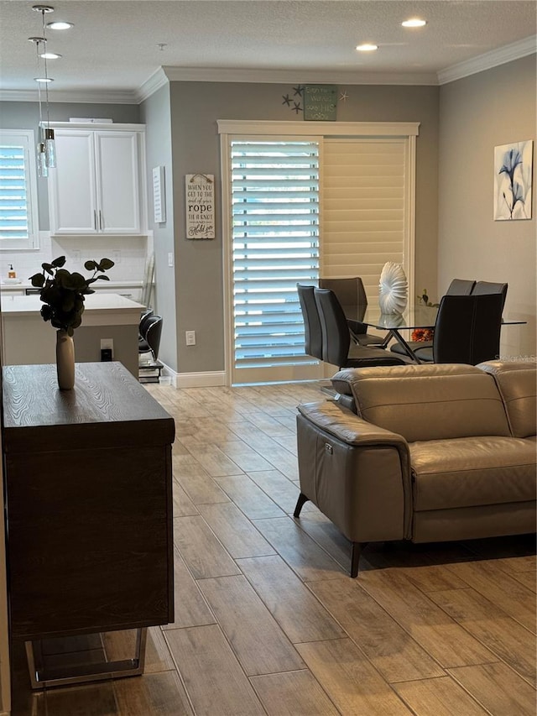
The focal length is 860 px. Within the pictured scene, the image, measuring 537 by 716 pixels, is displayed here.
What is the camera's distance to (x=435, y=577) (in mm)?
3443

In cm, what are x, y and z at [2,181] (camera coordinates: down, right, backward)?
(-176, -265, -860)

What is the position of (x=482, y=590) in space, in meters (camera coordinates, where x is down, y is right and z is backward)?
(0.89, 0.82, -3.31)

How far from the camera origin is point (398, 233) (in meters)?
8.02

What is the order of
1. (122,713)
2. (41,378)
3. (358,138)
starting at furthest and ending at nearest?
(358,138)
(41,378)
(122,713)

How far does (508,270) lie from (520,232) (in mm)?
338

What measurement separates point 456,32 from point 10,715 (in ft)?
17.3

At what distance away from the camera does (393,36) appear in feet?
20.1

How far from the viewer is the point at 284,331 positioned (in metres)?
7.83

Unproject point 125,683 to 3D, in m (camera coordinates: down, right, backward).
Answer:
(1.01, -0.44, -2.68)

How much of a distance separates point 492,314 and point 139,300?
4443 millimetres

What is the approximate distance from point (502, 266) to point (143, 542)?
505 centimetres

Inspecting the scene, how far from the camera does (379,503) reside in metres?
3.41

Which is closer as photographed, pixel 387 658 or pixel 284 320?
pixel 387 658

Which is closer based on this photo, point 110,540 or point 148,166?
point 110,540

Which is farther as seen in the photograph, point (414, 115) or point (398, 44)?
point (414, 115)

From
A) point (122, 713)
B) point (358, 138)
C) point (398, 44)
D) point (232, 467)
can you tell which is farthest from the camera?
point (358, 138)

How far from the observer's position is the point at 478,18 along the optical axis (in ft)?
18.4

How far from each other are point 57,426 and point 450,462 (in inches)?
66.9

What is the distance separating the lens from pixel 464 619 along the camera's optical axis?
10.1 ft

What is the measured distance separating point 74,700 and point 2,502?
70 cm

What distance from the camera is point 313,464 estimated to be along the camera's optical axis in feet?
12.6

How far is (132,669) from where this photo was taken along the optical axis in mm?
2723
